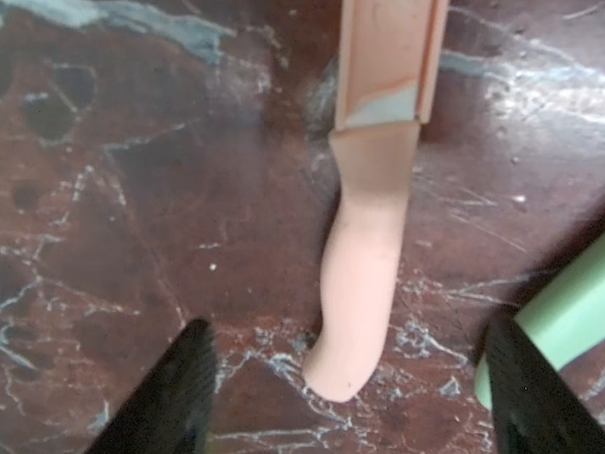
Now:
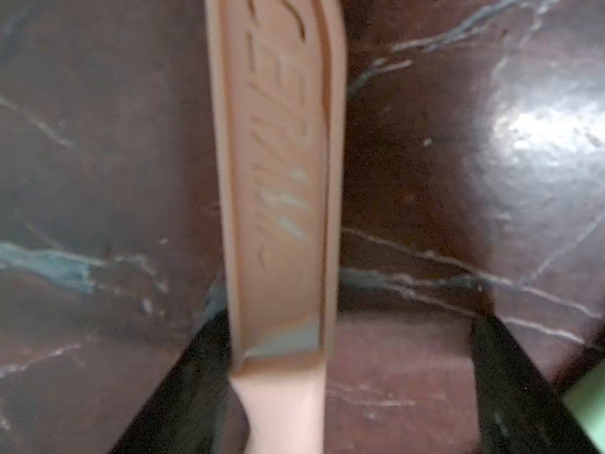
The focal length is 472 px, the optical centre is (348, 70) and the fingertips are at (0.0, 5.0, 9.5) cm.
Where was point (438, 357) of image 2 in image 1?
[525, 155]
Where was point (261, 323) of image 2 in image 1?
[364, 88]
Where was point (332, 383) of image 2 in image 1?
[422, 177]
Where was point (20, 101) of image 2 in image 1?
out of view
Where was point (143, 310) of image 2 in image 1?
[263, 86]
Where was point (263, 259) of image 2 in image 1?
[376, 16]
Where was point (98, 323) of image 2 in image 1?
[221, 97]
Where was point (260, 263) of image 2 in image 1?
[372, 19]
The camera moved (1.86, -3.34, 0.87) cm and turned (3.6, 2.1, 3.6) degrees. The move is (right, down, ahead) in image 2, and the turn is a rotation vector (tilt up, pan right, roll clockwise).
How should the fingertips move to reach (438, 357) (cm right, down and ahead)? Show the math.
Match in image 1: (525, 155)
Lens distortion: small
Without the rotation = (525, 155) rotated by (-3.6, -2.1, -3.6) degrees = (513, 174)
Parallax in y = 174 - 357 = -183 px
Pixels from centre = 174 - 70 = 104 px
Depth = (focal length * move down - pixels from centre * move ahead) / parallax = (472 * (-3.34) - 104 * 0.87) / (-183) = (-1576.48 - 90.48) / (-183) = -1666.96 / (-183) = 9.1 cm
Right of the camera: about 1.7 cm
Down from the camera: about 5.2 cm
From the fingertips = (right, down, depth) - fingertips = (1.7, 5.2, 9.1) - (0.0, 5.0, 9.5) = (1.7, 0.2, -0.4) cm
Between the fingers? yes
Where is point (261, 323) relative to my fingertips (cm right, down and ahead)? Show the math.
Match in image 1: (364, 88)
Lens distortion: small
Without the rotation = (364, 88) rotated by (-3.6, -2.1, -3.6) degrees = (349, 117)
Parallax in y = 117 - 323 = -206 px
Pixels from centre = 117 - 70 = 47 px
Depth = (focal length * move down - pixels from centre * move ahead) / parallax = (472 * (-3.34) - 47 * 0.87) / (-206) = (-1576.48 - 40.89) / (-206) = -1617.37 / (-206) = 7.9 cm
Right of the camera: about -1.5 cm
Down from the camera: about 4.0 cm
From the fingertips = (right, down, depth) - fingertips = (-1.5, 4.0, 7.9) - (0.0, 5.0, 9.5) = (-1.5, -1.0, -1.6) cm
Between the fingers? maybe
